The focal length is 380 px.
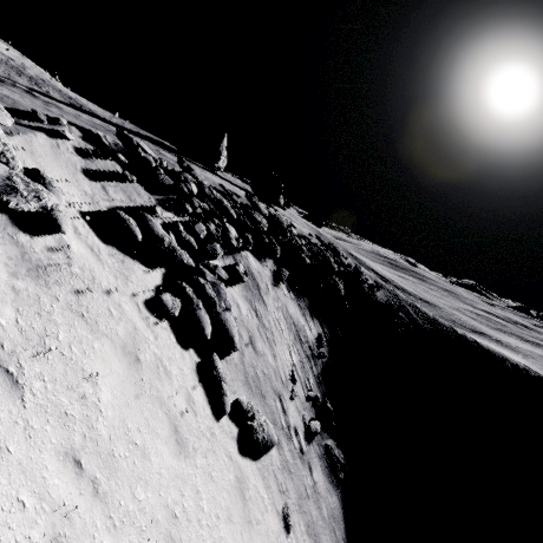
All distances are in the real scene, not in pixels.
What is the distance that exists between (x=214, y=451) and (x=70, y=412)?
15.8 ft

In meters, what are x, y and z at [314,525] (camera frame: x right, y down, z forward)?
(1.62, 9.29, 14.13)

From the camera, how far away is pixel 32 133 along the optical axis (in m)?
10.7

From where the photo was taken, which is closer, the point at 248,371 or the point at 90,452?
the point at 90,452

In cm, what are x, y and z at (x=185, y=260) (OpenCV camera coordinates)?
(-290, -41, 1318)

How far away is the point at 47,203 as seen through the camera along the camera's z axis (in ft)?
28.1

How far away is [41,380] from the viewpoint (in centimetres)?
676

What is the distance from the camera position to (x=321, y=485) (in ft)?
52.6

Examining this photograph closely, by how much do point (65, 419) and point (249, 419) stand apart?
25.0 ft

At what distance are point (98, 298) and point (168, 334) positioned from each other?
2584 millimetres

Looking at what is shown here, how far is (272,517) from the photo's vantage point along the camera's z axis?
1192 cm

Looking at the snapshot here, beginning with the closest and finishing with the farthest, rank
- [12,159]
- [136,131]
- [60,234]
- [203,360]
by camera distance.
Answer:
[12,159] < [60,234] < [203,360] < [136,131]

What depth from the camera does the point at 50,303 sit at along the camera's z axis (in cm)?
774

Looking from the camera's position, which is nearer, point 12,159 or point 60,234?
point 12,159

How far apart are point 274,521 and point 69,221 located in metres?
10.5

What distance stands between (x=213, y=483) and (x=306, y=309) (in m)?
14.2

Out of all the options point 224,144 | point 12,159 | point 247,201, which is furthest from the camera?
point 224,144

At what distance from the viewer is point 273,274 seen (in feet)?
70.4

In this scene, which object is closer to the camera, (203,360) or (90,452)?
(90,452)

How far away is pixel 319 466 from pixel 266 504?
532 cm

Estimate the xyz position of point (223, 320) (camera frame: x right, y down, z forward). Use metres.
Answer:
(-1.66, 1.71, 13.61)

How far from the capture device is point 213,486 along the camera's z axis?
32.4ft

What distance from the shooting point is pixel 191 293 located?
12606 millimetres
